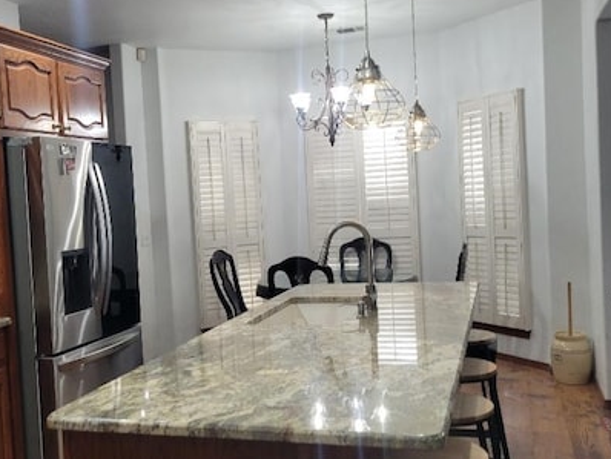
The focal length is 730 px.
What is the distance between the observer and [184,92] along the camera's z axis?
628 centimetres

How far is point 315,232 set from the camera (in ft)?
22.0

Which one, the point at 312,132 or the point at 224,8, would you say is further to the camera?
the point at 312,132

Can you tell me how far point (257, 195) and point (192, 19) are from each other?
74.0 inches

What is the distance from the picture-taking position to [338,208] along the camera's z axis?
21.8 ft

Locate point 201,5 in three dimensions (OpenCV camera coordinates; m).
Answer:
(-0.69, -1.50, 4.84)

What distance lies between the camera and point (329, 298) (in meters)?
3.52

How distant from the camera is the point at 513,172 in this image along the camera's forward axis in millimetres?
5590

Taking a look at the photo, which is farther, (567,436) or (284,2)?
(284,2)

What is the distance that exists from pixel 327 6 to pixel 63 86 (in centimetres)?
206

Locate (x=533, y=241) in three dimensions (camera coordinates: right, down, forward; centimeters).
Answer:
(170, 9, 556)

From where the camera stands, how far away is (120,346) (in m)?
3.95

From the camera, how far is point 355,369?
2.10 meters

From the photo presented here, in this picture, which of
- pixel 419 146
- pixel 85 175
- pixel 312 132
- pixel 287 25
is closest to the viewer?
pixel 85 175

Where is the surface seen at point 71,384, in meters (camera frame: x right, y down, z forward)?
(-1.17, 0.77, 3.57)

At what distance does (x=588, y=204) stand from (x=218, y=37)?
3.09 metres

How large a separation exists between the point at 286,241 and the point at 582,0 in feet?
10.4

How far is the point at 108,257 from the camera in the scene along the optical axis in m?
3.85

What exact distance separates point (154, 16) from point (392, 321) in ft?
10.4

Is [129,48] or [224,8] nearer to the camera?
[224,8]

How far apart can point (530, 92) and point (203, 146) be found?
8.80ft

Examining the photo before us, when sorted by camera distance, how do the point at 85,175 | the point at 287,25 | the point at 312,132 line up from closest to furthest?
the point at 85,175 < the point at 287,25 < the point at 312,132

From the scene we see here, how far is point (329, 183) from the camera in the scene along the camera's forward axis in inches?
262
